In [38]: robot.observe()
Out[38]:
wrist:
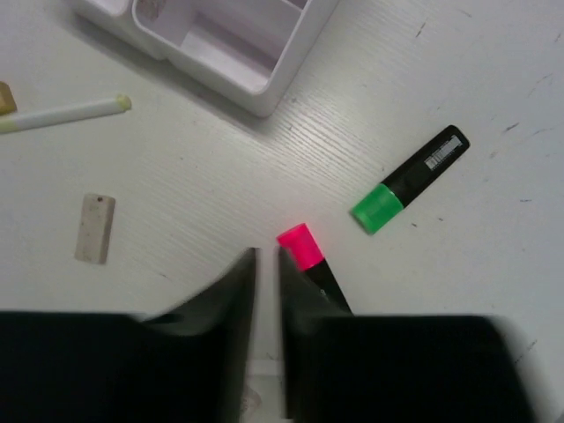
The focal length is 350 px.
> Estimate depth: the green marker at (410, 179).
The green marker at (410, 179) sits about 26.5 cm away.
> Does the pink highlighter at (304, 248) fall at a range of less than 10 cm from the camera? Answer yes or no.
no
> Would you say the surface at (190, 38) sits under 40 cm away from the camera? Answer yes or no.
yes
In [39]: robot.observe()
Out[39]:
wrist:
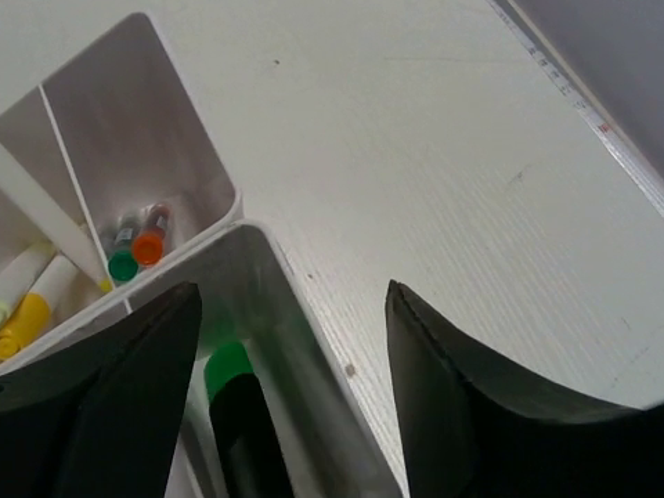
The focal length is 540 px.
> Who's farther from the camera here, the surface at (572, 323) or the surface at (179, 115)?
The surface at (572, 323) is farther.
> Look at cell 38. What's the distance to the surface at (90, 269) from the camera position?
It's roughly 28.6 cm from the lens.
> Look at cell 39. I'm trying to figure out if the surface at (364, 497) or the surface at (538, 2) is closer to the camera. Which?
It's the surface at (364, 497).
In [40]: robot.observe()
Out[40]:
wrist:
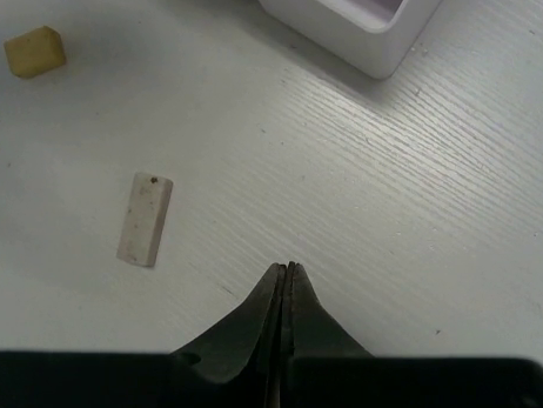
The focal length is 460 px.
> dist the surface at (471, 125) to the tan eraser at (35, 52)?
Straight line: 27.0 cm.
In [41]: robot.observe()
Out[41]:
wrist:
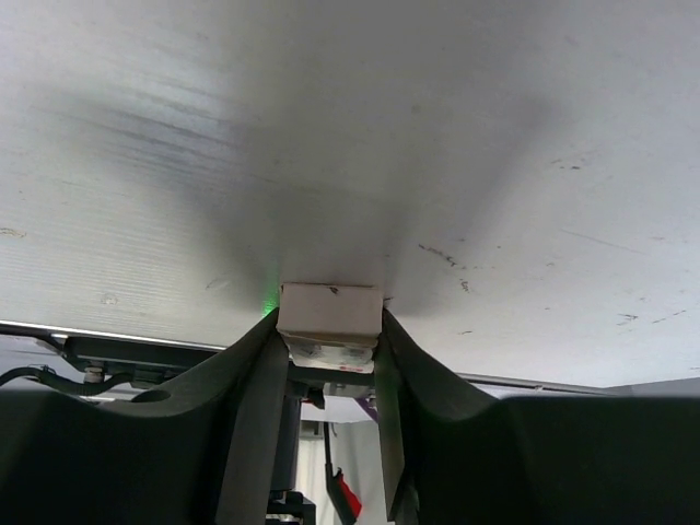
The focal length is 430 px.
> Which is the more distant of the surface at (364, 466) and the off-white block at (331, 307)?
The surface at (364, 466) is further away.
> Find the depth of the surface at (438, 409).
Close to 6.4 cm.
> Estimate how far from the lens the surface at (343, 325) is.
About 12.4 cm.
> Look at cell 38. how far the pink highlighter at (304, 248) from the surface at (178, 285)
Just about 11.0 cm.
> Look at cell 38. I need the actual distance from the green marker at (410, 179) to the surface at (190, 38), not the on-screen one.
It's about 20.5 cm.
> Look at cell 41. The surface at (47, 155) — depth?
It's roughly 7.0 cm from the lens.
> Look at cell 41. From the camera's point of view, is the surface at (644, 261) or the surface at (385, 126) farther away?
That's the surface at (644, 261).
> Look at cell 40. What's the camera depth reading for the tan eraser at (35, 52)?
About 30.4 cm.
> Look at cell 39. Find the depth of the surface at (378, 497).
Around 14.6 cm.
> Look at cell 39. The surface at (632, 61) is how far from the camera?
About 34.7 cm from the camera.
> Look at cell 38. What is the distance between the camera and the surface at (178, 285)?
I'd say 28.5 cm.
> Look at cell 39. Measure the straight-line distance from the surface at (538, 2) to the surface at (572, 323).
Roughly 24.1 cm.
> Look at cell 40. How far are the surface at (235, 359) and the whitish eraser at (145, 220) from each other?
Estimated: 21.8 cm.
